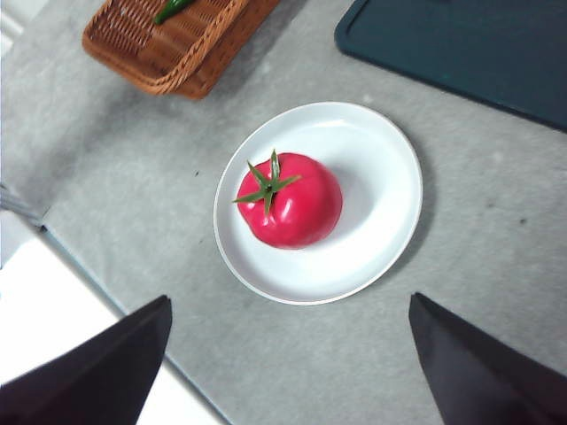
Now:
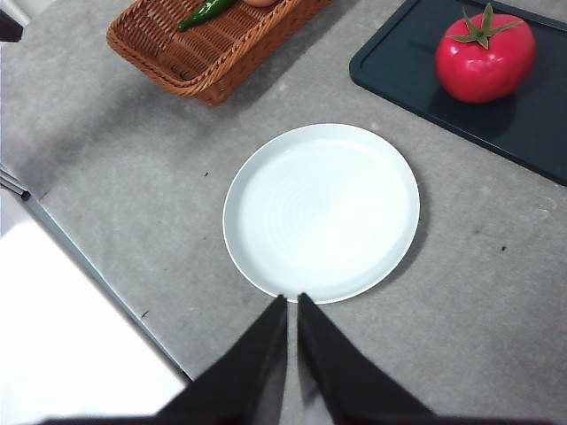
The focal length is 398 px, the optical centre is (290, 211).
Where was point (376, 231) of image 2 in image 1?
[377, 216]
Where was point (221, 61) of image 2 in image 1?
[193, 51]
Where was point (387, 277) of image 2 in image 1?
[393, 266]
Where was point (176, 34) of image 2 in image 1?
[154, 28]
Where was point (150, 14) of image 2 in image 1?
[123, 12]
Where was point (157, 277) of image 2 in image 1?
[157, 287]
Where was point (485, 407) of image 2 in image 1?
hidden
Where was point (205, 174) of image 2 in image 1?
[196, 174]
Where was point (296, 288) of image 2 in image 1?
[296, 287]
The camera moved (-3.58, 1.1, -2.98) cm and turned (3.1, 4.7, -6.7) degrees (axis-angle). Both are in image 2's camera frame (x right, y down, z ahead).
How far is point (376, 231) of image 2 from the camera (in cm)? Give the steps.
In image 1: (377, 216)
Lens distortion: small
Corrected for the turn = (377, 216) rotated by (-3.1, -4.7, 6.7) degrees = (341, 245)
Shift in x = 341 - 376 = -35 px
Pixels from centre = 341 - 290 = 51 px
Depth = (focal length · move right - pixels from centre · move ahead) / shift = (398 · (-3.58) - 51 · (-2.98)) / (-35) = (-1424.84 - (-151.98)) / (-35) = -1272.86 / (-35) = 36.4 cm
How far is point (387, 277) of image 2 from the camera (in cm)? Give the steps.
In image 1: (393, 266)
Lens distortion: small
Corrected for the turn = (393, 266) rotated by (-3.1, -4.7, 6.7) degrees = (351, 297)
Shift in x = 351 - 387 = -36 px
Pixels from centre = 351 - 290 = 61 px
Depth = (focal length · move right - pixels from centre · move ahead) / shift = (398 · (-3.58) - 61 · (-2.98)) / (-36) = (-1424.84 - (-181.78)) / (-36) = -1243.06 / (-36) = 34.5 cm
